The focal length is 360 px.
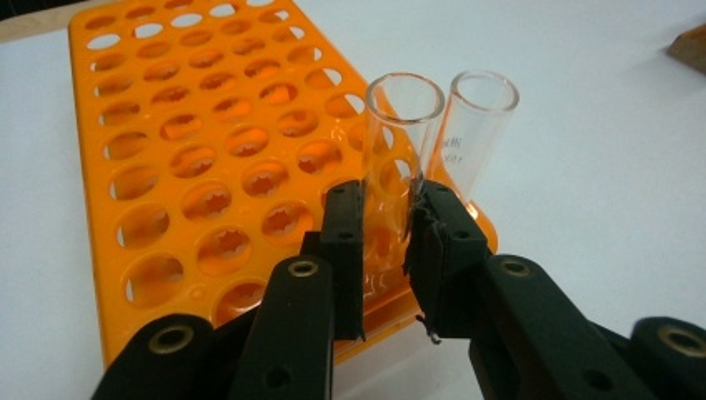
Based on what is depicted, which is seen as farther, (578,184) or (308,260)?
(578,184)

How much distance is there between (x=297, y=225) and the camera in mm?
132

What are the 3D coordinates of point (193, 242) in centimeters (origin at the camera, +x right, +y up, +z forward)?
(-5.5, -1.4, 12.4)

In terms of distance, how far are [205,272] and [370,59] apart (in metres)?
0.20

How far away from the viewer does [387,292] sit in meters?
0.10

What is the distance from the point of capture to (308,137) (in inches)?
5.96

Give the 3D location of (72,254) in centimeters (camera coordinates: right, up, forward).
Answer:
(-13.9, -2.6, 17.7)

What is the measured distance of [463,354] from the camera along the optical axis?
0.14 meters

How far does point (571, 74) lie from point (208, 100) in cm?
23.7

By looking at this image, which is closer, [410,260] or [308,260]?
[308,260]

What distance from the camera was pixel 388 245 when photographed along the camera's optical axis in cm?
9.2

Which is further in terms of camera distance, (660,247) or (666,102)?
(666,102)

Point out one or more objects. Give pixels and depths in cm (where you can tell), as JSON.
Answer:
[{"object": "clear open glass tube", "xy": [400, 142]}, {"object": "orange tube rack", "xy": [200, 167], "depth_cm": 14.9}]

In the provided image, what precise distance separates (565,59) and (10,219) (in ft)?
1.18

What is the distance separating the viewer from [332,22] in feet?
0.97

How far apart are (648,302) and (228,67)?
223mm

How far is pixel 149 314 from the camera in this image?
109mm

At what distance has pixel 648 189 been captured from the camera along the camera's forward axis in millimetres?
191
